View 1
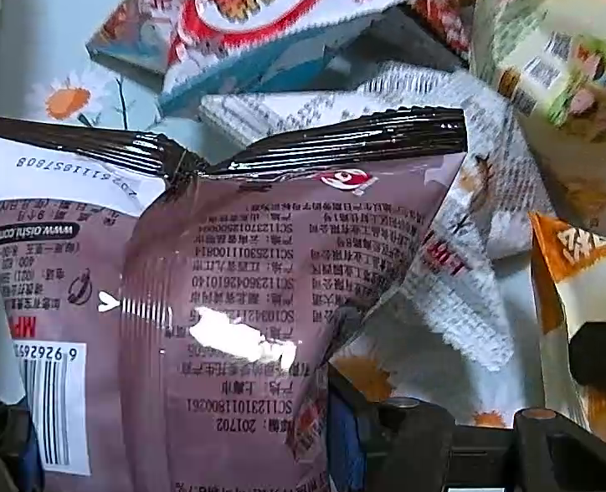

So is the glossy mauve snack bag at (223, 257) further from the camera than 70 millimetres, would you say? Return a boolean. true
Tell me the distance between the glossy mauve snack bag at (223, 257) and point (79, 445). 44 millimetres
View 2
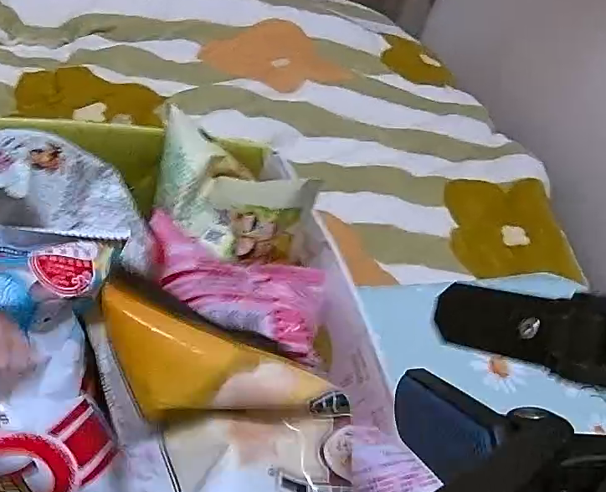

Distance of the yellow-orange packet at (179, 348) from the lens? 174 millimetres
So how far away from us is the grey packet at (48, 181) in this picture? 266 millimetres
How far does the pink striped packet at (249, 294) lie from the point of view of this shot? 272 millimetres
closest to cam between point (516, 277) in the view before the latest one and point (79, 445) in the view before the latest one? point (79, 445) in the view before the latest one
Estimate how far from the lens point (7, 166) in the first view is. 123 millimetres
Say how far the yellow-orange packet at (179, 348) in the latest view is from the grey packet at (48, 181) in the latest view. 135 millimetres
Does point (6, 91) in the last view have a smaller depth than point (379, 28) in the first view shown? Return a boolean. false
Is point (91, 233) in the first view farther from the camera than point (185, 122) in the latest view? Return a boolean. false
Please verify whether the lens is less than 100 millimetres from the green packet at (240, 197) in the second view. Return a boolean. false
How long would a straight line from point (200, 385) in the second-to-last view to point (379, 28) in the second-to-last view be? 179 millimetres
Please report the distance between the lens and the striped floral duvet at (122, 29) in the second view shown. 1005 millimetres
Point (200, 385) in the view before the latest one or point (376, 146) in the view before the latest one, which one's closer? point (200, 385) in the view before the latest one
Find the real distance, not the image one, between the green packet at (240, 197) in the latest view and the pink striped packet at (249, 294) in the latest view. 76 millimetres
